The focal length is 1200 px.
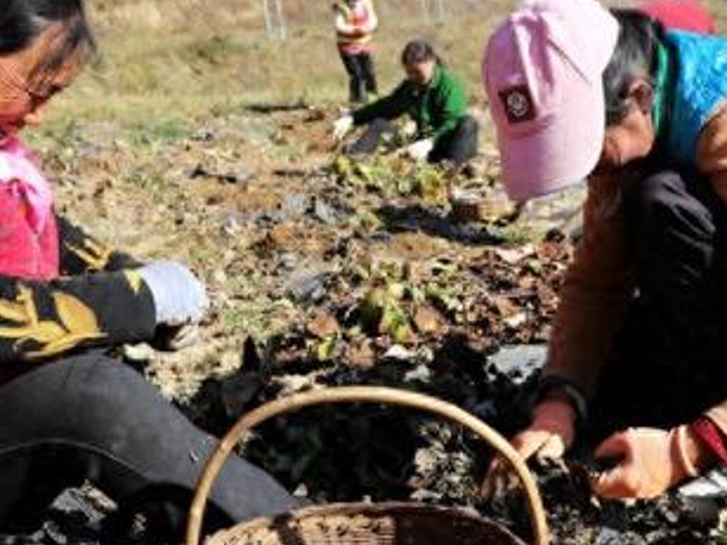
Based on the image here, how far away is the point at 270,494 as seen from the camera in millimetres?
2353

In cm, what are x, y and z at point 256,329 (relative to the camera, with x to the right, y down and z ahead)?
(-39, 20, 432)

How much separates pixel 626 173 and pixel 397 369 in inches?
40.8

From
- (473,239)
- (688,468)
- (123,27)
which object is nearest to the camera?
(688,468)

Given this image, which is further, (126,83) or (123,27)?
(123,27)

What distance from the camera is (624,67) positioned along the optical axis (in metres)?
2.06

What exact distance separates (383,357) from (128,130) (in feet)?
23.7

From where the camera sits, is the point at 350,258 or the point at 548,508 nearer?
the point at 548,508

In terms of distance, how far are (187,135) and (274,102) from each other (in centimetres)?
401

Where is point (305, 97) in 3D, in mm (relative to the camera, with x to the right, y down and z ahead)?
(-683, -2068, 14120)

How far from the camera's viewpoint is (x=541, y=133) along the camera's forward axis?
6.62ft

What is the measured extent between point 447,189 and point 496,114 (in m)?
4.79

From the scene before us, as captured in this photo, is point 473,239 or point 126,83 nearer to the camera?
point 473,239

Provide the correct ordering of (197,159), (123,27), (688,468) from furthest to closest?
(123,27), (197,159), (688,468)

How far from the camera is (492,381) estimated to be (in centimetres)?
305

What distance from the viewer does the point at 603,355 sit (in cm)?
262

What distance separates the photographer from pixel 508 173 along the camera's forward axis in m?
2.10

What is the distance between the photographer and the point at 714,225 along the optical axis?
2.14 metres

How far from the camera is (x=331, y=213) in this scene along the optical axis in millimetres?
6378

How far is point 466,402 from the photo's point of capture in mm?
2884

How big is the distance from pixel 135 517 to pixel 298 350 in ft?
4.04

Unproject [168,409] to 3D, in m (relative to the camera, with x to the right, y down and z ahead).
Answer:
(-0.36, 0.26, 2.26)

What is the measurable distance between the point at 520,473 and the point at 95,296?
0.88 metres
